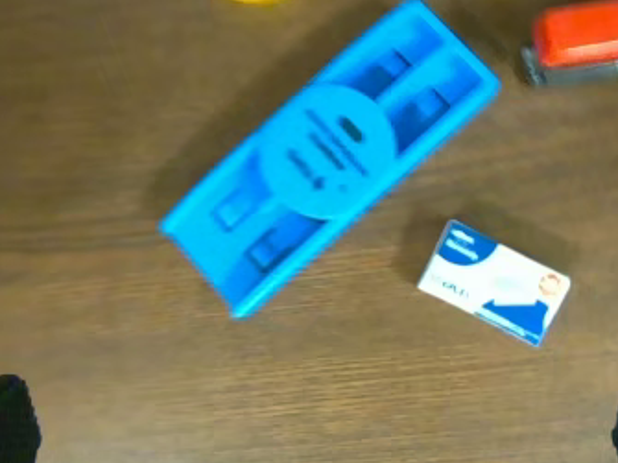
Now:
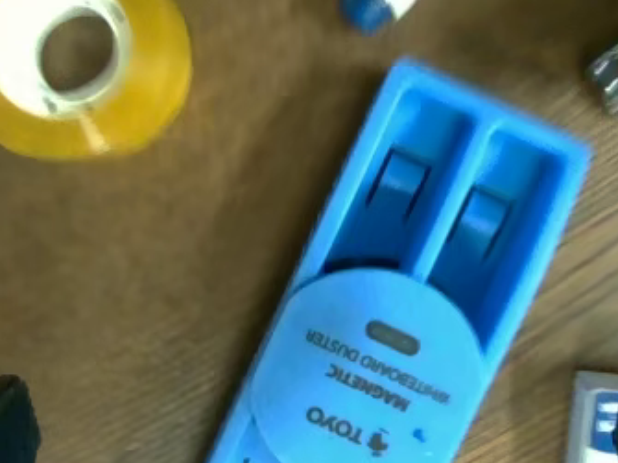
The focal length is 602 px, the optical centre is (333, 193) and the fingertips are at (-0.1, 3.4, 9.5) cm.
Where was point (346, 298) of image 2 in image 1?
[334, 99]
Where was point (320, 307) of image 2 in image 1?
[319, 98]
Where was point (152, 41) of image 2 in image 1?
out of view
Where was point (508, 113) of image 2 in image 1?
[462, 46]
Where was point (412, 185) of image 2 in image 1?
[396, 71]
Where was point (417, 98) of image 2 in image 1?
[417, 22]
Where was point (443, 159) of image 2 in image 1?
[417, 60]
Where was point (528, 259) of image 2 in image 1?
[441, 122]
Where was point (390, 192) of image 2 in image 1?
[384, 71]
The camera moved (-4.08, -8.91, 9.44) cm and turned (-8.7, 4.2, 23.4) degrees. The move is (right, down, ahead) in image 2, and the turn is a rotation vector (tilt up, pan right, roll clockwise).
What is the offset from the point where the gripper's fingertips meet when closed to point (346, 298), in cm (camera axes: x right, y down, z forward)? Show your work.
In image 1: (334, 99)
Lens distortion: small
Corrected for the turn = (334, 99) rotated by (8.7, -4.2, -23.4) degrees = (232, 21)
Disparity in y = 21 - 298 = -277 px
Pixels from centre = 21 - 193 = -172 px
Depth = (focal length * move down - pixels from centre * move ahead) / disparity = (602 * (-8.91) - (-172) * 9.44) / (-277) = (-5363.82 - (-1623.68)) / (-277) = -3740.14 / (-277) = 13.5 cm
Right of the camera = (x - centre x) * depth / focal length = (346 - 333) * 13.5 / 602 = 0.3 cm
Down from the camera = (y - centre y) * depth / focal length = (298 - 193) * 13.5 / 602 = 2.4 cm
Offset = (right, down, depth) - fingertips = (0.3, 2.4, 13.5) - (-0.1, 3.4, 9.5) = (0.4, -1.0, 4.0) cm
Between the fingers? no
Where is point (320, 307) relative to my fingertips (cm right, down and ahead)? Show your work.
In image 1: (319, 98)
Lens distortion: small
Corrected for the turn = (319, 98) rotated by (8.7, -4.2, -23.4) degrees = (217, 26)
Disparity in y = 26 - 307 = -281 px
Pixels from centre = 26 - 193 = -167 px
Depth = (focal length * move down - pixels from centre * move ahead) / disparity = (602 * (-8.91) - (-167) * 9.44) / (-281) = (-5363.82 - (-1576.48)) / (-281) = -3787.34 / (-281) = 13.5 cm
Right of the camera = (x - centre x) * depth / focal length = (320 - 333) * 13.5 / 602 = -0.3 cm
Down from the camera = (y - centre y) * depth / focal length = (307 - 193) * 13.5 / 602 = 2.6 cm
Offset = (right, down, depth) - fingertips = (-0.3, 2.6, 13.5) - (-0.1, 3.4, 9.5) = (-0.2, -0.8, 4.0) cm
Between the fingers? no
